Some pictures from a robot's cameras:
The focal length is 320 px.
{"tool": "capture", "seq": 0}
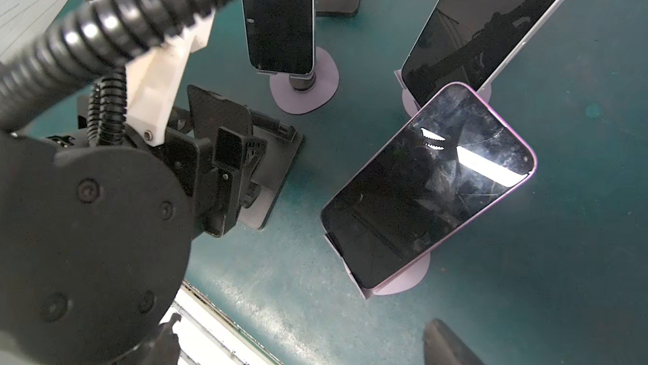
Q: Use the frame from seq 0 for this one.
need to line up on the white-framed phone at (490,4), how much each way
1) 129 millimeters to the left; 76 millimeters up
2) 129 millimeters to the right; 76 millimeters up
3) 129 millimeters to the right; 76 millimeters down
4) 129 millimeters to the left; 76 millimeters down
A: 2
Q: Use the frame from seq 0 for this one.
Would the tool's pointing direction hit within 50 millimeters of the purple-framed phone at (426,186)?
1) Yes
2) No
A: 2
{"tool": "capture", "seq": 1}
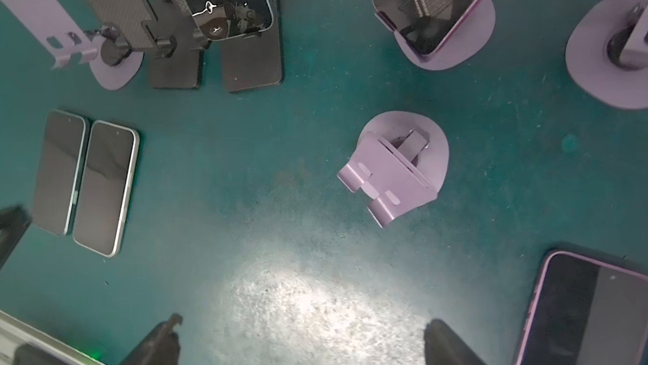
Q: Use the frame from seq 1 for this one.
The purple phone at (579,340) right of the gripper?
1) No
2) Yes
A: 2
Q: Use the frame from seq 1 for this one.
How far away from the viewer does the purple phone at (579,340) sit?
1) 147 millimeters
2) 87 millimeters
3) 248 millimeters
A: 3
